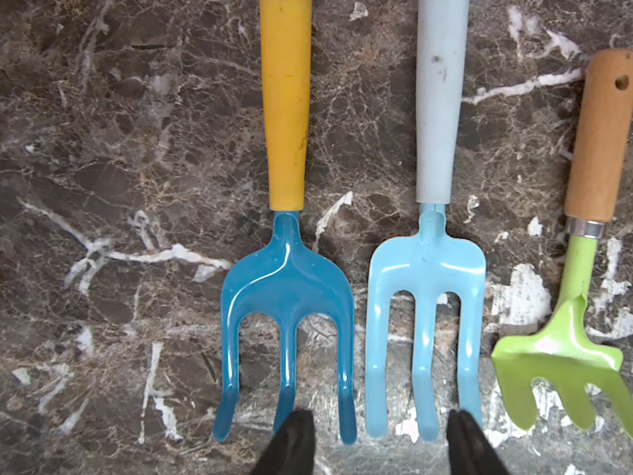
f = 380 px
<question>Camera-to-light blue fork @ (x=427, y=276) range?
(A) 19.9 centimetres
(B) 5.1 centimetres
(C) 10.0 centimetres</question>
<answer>A</answer>
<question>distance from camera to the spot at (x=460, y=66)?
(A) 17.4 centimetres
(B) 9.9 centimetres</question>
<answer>A</answer>
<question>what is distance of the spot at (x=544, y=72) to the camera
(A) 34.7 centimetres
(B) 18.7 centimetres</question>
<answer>B</answer>
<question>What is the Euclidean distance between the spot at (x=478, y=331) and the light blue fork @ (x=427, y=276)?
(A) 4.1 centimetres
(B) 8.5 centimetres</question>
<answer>A</answer>
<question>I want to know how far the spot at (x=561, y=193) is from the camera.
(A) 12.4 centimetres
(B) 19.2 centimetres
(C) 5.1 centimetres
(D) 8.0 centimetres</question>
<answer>B</answer>
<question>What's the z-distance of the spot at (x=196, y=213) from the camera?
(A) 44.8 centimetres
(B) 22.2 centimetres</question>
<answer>B</answer>
